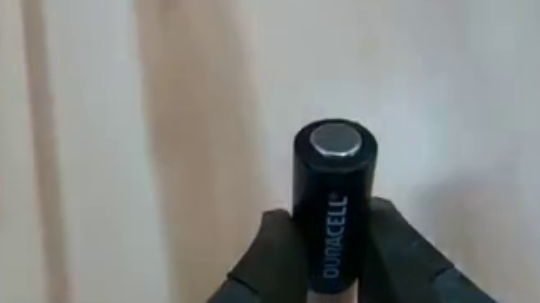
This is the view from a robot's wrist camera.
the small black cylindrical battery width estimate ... 0.5 inches
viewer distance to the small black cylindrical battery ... 3.6 inches
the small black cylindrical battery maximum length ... 1.2 inches
